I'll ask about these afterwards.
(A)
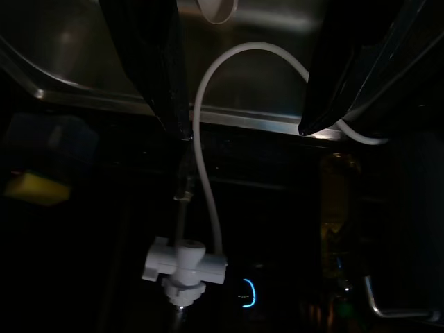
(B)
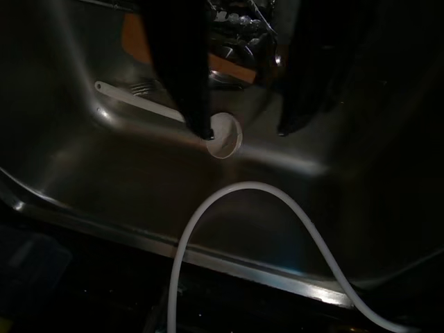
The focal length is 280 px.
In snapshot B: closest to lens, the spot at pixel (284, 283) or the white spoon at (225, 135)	The spot at pixel (284, 283).
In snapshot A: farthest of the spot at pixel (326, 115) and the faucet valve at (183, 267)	The faucet valve at (183, 267).
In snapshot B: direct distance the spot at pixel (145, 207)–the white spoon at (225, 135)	0.17 m.
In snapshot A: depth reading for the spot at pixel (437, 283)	0.32 m.
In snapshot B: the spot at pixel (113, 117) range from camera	0.47 m.
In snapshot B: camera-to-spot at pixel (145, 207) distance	0.42 m.
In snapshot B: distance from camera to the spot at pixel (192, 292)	0.43 m.
